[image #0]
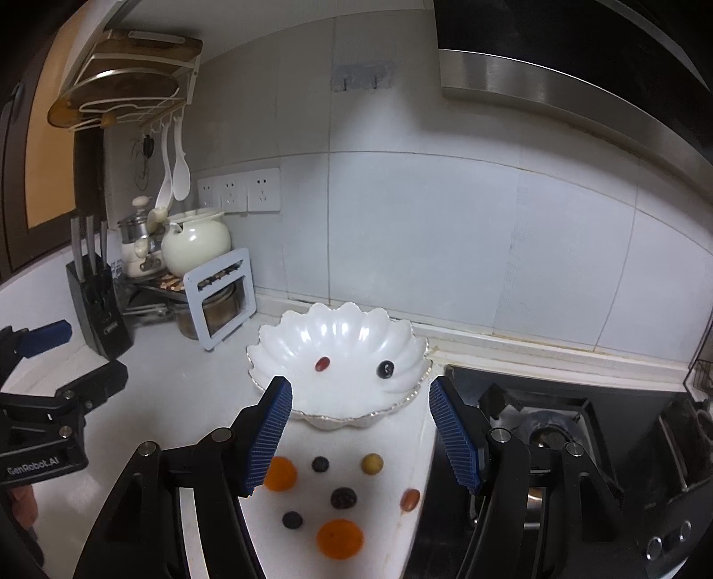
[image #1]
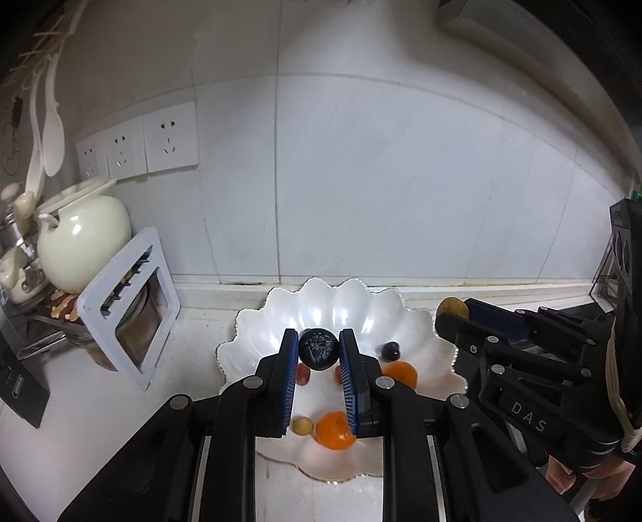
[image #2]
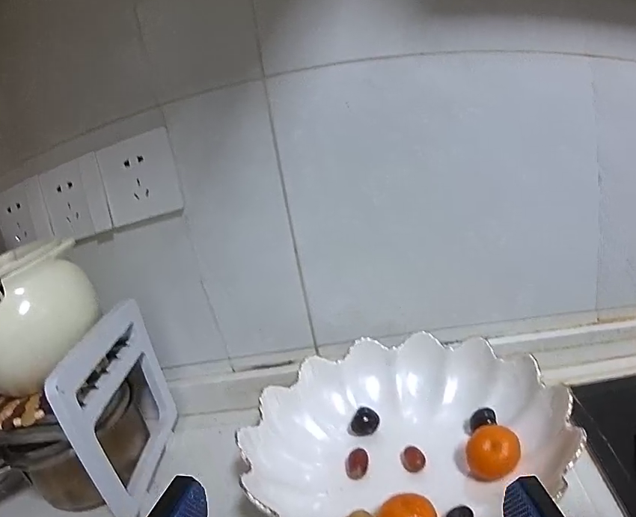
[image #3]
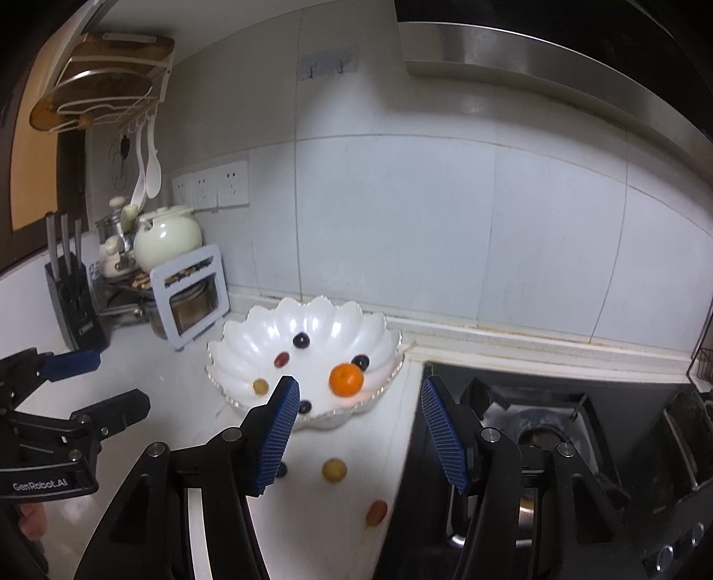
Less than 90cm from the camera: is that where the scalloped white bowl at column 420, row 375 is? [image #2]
Yes.
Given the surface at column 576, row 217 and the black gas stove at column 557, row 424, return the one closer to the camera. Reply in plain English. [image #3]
The black gas stove at column 557, row 424 is the nearer one.
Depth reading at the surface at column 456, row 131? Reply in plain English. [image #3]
33.6cm or so.
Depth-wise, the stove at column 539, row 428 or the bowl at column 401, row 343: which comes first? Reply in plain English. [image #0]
The stove is nearer.
